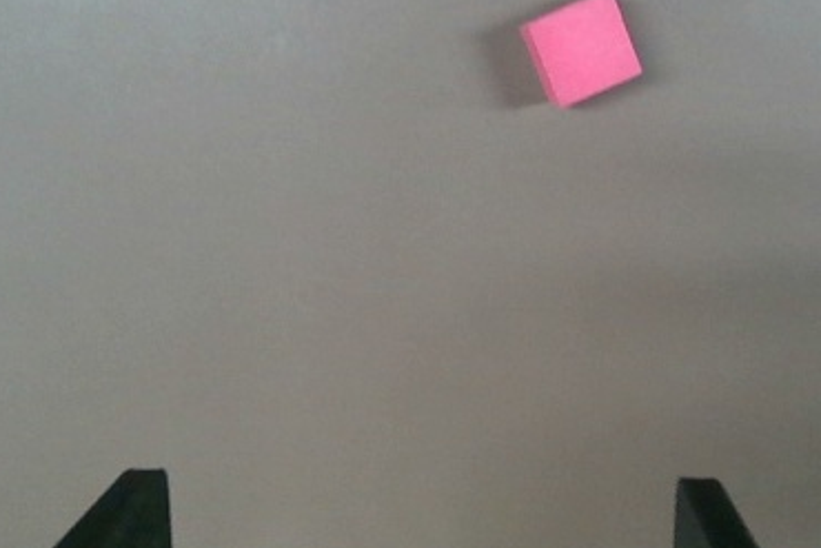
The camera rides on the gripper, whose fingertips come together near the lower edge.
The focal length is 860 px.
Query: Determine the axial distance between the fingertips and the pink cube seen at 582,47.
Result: around 41.1 cm
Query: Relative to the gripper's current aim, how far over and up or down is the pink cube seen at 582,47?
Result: 7.8 cm to the right / 12.6 cm up
